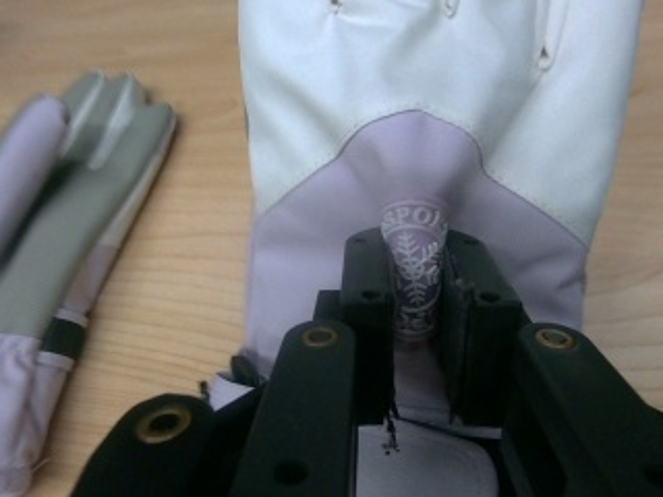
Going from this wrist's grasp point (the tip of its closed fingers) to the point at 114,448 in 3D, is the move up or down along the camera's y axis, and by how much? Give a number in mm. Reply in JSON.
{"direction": "down", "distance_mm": 17}

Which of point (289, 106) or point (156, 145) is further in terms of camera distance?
point (156, 145)

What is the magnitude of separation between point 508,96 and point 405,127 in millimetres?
28

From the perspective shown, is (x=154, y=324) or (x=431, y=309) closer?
(x=431, y=309)

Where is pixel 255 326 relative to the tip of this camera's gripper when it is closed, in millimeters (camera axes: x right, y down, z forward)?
(-41, 18, 33)

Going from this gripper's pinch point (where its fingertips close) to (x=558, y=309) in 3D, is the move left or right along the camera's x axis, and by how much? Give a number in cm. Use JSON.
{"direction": "right", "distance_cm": 4.6}

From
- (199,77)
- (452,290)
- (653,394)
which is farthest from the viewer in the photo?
(199,77)

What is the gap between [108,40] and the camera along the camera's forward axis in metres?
0.370

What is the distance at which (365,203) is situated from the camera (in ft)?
0.376

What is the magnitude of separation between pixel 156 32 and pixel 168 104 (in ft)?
0.371

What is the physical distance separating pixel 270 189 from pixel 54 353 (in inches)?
5.91

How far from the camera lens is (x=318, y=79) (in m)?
0.108

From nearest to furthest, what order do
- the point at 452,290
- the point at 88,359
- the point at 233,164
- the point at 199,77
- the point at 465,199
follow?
the point at 452,290, the point at 465,199, the point at 88,359, the point at 233,164, the point at 199,77

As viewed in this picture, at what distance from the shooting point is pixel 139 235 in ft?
0.854

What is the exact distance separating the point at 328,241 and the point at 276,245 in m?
0.018

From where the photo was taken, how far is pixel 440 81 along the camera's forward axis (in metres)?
0.099

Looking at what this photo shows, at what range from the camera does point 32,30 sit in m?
0.406

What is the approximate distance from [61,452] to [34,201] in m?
0.124

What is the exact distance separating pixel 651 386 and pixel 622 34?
12.7cm

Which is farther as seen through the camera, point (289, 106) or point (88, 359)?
point (88, 359)

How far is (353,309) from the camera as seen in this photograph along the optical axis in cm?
7.6

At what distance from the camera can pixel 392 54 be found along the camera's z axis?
3.96 inches

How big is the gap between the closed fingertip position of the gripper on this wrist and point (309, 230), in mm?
31

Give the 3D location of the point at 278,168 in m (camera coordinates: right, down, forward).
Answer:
(-0.014, -0.021, 0.123)

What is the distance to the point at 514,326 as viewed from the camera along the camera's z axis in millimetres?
73

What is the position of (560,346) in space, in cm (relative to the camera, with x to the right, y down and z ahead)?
(3.5, 1.5, 6.6)

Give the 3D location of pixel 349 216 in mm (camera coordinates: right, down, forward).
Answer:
(5, -9, 120)
